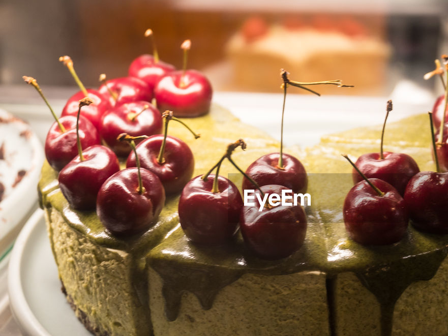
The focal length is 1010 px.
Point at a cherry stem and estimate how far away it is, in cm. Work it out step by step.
Position in the image: (299, 86)
Edges: (278, 166), (309, 82)
Size in the image = sqrt((309 - 278)^2 + (166 - 82)^2) = 90 px
True size ≈ 3.9 cm
Distance from the camera = focal length * true size / size in the image = 1010 * 3.9 / 90 = 43.8 cm
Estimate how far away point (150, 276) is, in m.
0.45
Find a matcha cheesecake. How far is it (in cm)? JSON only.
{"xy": [309, 285], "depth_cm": 43.1}
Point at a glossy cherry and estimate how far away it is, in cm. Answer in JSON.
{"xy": [443, 198], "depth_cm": 43.5}
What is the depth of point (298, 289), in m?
0.43
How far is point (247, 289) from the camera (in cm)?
43.4
